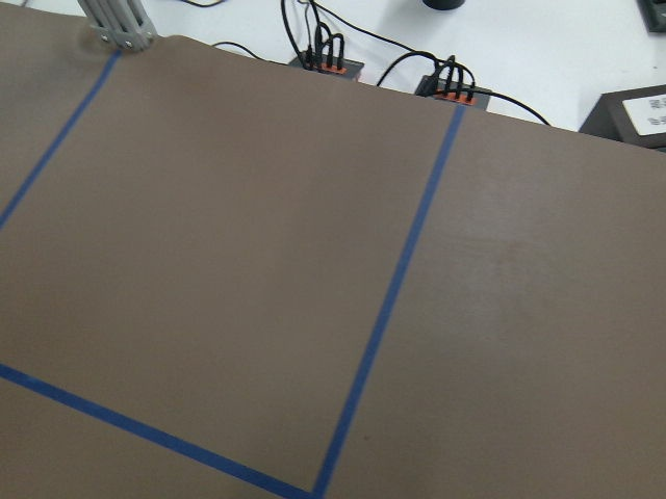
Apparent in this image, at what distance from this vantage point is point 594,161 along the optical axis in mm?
467

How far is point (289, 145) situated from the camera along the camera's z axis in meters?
0.499

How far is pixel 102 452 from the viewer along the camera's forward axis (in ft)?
1.275

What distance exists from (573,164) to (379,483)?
1.128 ft

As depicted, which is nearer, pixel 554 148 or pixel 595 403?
pixel 595 403

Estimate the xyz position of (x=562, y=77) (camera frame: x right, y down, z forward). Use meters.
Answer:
(0.304, -0.226, 0.635)

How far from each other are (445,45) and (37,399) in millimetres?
637

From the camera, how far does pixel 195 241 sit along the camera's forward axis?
1.512 ft

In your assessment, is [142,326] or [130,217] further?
[130,217]

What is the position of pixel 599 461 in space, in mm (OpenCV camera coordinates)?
(203, 163, 364)

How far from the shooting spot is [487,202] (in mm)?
457

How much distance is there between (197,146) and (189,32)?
31.0 cm

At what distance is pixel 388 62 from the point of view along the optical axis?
0.662 metres

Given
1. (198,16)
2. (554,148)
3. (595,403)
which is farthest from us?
(198,16)

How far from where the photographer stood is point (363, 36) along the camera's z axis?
68.5 cm

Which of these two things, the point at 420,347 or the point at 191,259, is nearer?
the point at 420,347

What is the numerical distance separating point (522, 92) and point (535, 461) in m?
0.461

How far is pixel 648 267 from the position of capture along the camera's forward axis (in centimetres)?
42.1

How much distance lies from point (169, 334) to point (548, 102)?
0.537 m

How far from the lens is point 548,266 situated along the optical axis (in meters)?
0.428

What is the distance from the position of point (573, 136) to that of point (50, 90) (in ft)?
1.891

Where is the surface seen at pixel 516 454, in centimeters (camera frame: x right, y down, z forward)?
(14.1, 16.0, 36.9)

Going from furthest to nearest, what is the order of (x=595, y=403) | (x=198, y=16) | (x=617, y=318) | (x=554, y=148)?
(x=198, y=16)
(x=554, y=148)
(x=617, y=318)
(x=595, y=403)
